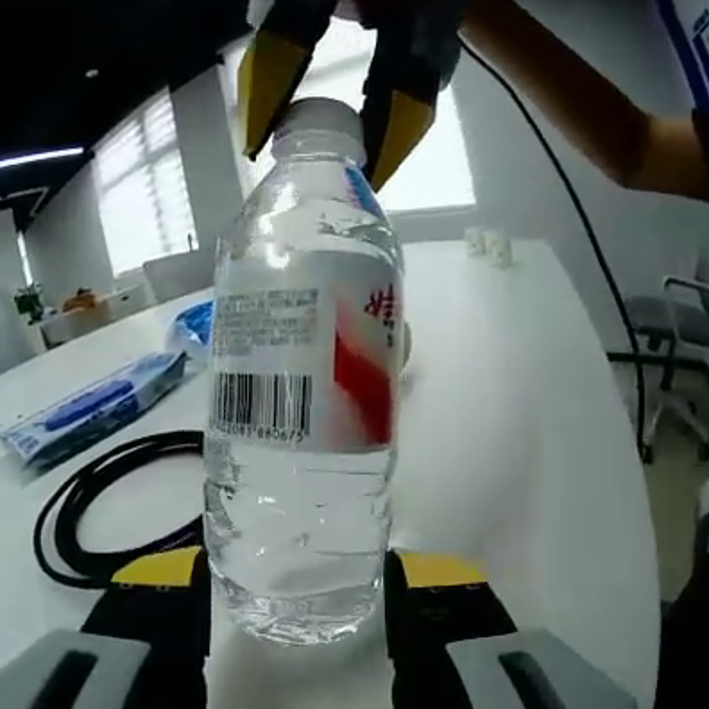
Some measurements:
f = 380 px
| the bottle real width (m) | 0.049 |
